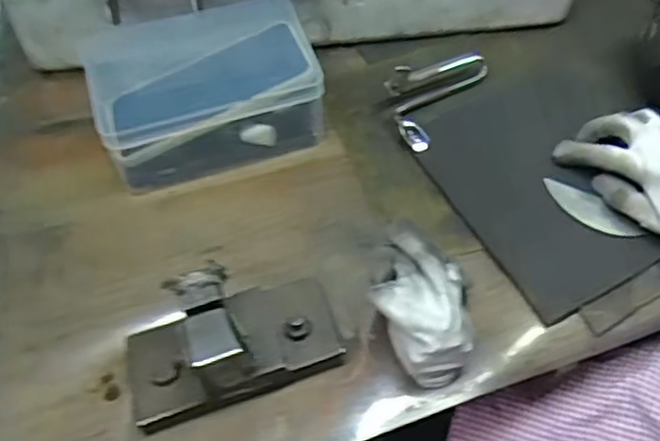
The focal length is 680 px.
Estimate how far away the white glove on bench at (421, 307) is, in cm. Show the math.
Edges: (391, 230), (457, 378)
Physical size: about 10.9 cm
Size in the image = sqrt((457 - 391)^2 + (378 - 230)^2) = 162 px
Depth = focal length * physical size / size in the image = 680 * 10.9 / 162 = 45.8 cm
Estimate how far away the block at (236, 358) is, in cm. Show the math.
Edges: (127, 376), (331, 306)
Physical size: about 13.5 cm
Size in the image = sqrt((331 - 127)^2 + (376 - 306)^2) = 216 px
Depth = focal length * physical size / size in the image = 680 * 13.5 / 216 = 42.5 cm
